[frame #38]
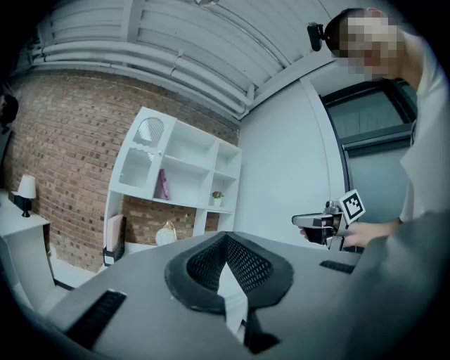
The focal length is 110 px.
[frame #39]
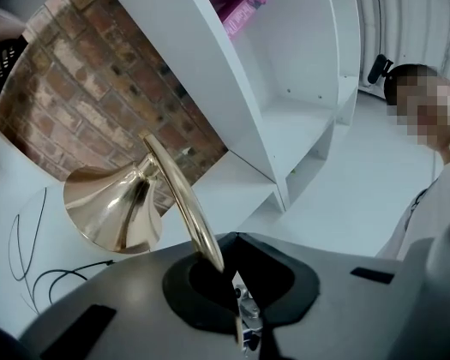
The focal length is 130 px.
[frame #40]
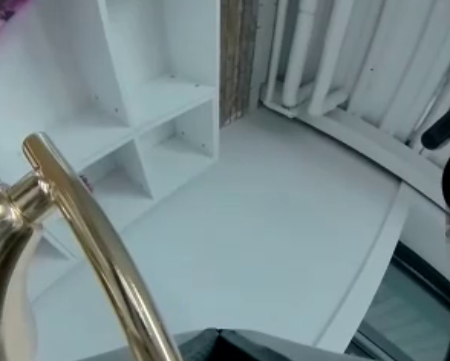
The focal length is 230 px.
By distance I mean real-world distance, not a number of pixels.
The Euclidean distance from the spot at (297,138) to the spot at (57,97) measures 128.2cm.
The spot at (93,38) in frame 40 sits 45.6cm from the camera.
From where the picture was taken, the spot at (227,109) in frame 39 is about 20.7cm away.
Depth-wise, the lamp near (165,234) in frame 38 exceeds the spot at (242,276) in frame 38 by 48.5cm.
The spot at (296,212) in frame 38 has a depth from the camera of 68.9cm.
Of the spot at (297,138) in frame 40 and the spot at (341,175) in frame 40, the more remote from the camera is the spot at (297,138) in frame 40.
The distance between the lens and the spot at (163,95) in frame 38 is 99.0cm.
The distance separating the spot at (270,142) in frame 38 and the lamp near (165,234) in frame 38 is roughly 122.5cm.
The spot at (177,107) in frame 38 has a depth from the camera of 108.3cm.
